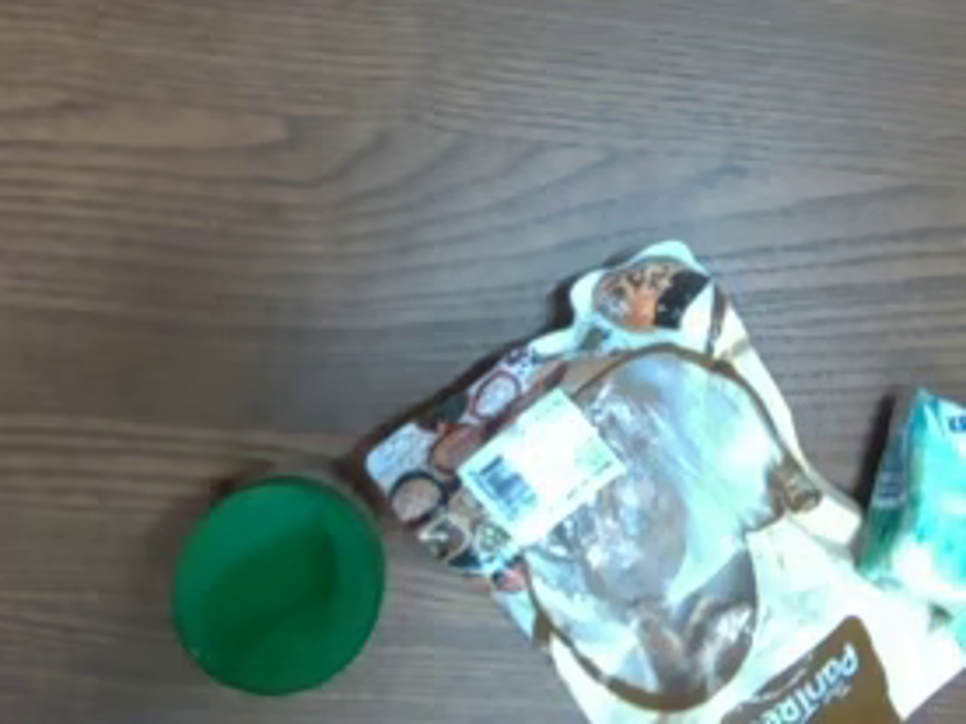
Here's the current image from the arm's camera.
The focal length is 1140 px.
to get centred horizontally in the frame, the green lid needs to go right.
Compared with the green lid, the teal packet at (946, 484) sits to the right in the photo.
